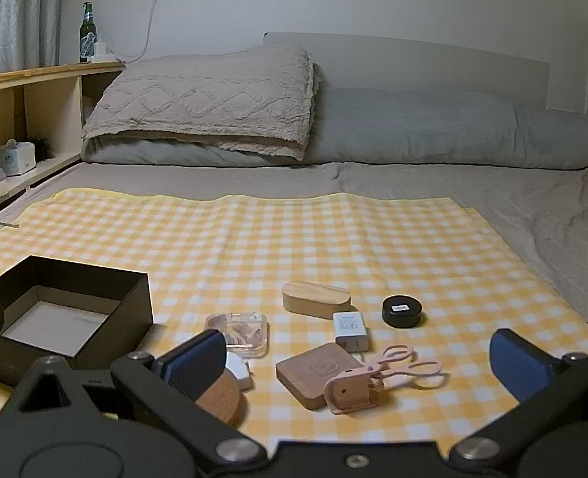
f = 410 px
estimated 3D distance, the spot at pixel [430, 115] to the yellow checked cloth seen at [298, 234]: 75cm
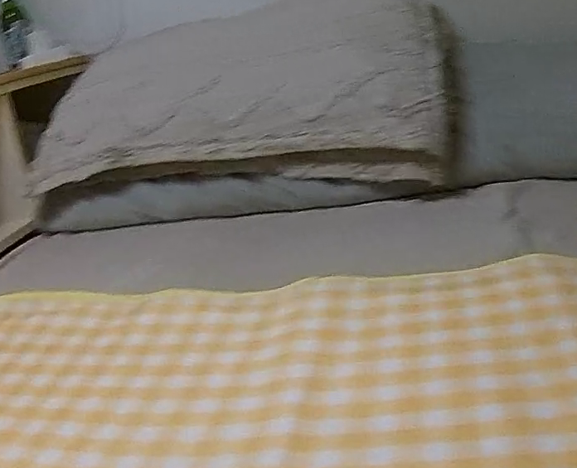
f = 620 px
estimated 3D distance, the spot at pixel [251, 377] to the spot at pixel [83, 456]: 16cm
